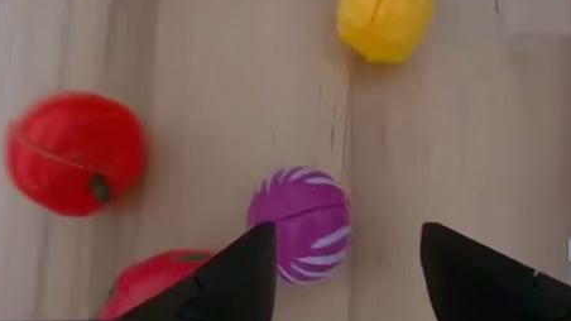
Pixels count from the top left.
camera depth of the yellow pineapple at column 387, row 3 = 19.3 cm.
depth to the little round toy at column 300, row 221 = 17.9 cm.
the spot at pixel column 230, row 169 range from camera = 22.8 cm.
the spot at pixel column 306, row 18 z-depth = 23.9 cm.
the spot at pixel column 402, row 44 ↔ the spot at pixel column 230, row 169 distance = 11.2 cm.
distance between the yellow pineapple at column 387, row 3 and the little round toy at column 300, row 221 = 11.0 cm.
